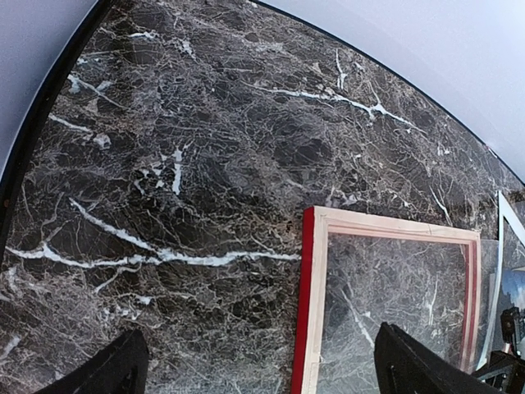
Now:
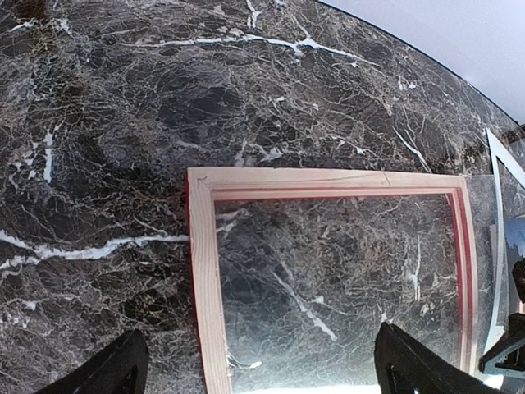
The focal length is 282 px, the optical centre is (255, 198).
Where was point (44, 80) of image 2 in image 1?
[171, 98]
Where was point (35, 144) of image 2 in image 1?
[164, 157]
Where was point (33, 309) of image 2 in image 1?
[146, 303]
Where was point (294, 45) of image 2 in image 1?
[369, 109]
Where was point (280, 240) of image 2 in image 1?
[348, 266]
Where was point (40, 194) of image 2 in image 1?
[168, 203]
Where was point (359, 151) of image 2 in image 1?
[406, 204]
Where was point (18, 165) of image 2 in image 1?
[145, 172]
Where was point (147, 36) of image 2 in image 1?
[263, 80]
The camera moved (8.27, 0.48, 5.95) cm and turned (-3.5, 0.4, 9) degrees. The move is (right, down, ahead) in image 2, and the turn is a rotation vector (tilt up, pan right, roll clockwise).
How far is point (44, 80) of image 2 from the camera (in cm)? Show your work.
Same point in image 1: (171, 98)
Lens distortion: too large to triangulate
Depth by eye: about 17.4 cm
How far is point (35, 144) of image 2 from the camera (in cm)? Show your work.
Same point in image 1: (164, 157)
Lens distortion: too large to triangulate
Depth by eye: about 16.6 cm
